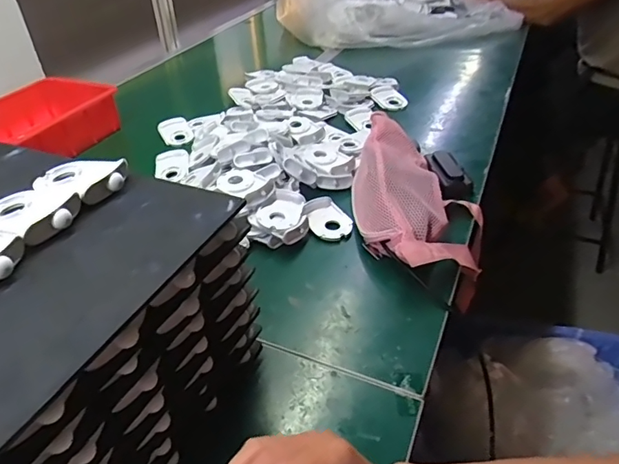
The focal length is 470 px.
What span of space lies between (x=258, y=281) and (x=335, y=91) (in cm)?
56.5

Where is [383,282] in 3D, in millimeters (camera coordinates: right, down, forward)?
(92, 63, 598)

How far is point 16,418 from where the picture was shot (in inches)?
9.60

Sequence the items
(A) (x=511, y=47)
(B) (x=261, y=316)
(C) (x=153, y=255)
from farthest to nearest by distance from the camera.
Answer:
(A) (x=511, y=47)
(B) (x=261, y=316)
(C) (x=153, y=255)

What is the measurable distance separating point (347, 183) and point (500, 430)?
2.074 feet

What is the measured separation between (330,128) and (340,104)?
0.102m

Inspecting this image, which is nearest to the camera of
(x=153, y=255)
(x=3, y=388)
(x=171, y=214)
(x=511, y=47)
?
(x=3, y=388)

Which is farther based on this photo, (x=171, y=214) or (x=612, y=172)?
(x=612, y=172)

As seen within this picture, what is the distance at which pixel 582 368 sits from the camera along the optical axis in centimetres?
109.6

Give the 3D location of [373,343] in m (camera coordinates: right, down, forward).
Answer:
(0.068, 0.120, 0.514)

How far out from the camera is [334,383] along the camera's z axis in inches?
18.74

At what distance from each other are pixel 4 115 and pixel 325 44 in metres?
0.819

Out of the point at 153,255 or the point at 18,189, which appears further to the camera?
the point at 18,189

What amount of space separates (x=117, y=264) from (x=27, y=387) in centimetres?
10.2

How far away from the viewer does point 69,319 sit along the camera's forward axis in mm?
297

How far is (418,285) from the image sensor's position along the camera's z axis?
22.72 inches

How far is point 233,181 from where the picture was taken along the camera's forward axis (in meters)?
0.686

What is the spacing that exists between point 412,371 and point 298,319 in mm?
139

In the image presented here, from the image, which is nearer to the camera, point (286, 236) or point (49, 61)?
point (286, 236)

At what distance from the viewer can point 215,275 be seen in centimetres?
40.1

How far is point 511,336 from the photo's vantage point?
115.5 centimetres

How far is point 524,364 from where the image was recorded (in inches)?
44.55

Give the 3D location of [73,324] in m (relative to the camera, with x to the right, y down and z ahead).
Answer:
(-0.151, 0.059, 0.294)
